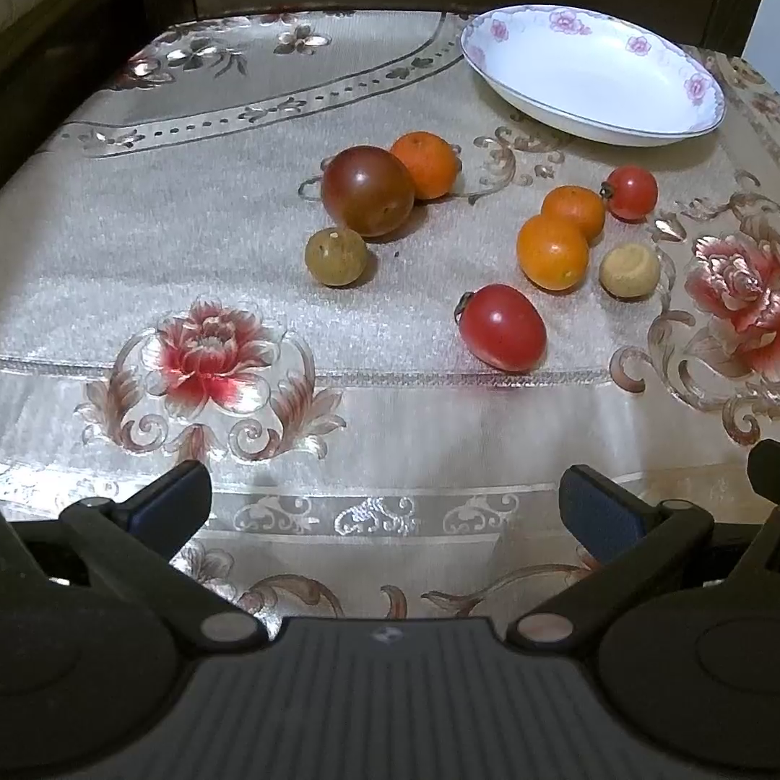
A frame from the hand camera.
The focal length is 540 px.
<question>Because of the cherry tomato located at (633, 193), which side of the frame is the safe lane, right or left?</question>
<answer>Left.</answer>
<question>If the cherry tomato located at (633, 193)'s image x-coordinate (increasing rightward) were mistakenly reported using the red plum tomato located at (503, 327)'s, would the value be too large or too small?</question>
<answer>Too small.</answer>
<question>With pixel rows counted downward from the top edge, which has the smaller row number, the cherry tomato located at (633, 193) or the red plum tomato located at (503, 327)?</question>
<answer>The cherry tomato.</answer>
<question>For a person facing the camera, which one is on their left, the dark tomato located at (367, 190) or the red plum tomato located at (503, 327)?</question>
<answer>The red plum tomato.</answer>
